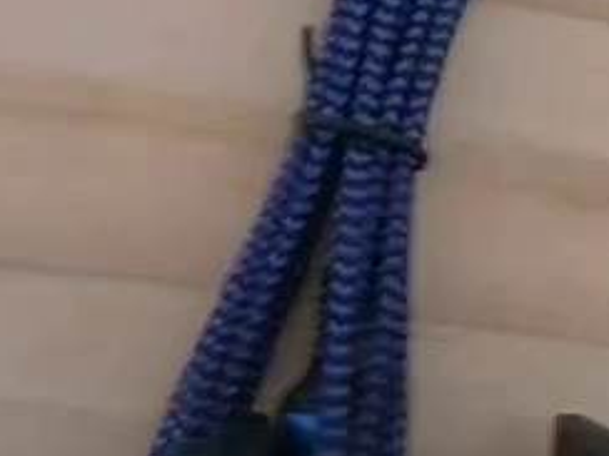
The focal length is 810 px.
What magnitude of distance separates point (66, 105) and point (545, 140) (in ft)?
0.20

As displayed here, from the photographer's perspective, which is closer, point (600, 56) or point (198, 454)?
point (198, 454)

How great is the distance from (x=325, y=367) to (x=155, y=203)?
0.03m

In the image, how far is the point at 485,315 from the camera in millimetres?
103

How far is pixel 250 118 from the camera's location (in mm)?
108

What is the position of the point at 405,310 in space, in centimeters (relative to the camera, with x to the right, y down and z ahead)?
(1.2, 1.0, 9.5)

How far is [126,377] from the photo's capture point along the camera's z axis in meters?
0.10

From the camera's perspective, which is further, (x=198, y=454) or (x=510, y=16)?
(x=510, y=16)

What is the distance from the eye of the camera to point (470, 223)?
0.344ft

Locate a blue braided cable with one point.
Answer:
[353,232]

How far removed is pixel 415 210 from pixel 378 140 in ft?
0.04

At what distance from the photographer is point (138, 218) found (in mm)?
103

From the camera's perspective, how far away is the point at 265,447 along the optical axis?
3.66 inches

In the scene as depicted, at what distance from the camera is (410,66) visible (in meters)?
0.10

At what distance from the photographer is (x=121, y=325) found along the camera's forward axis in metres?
0.10

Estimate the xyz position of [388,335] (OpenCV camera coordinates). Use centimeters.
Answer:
(1.0, 1.3, 9.4)

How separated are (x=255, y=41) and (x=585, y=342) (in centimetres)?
5.9
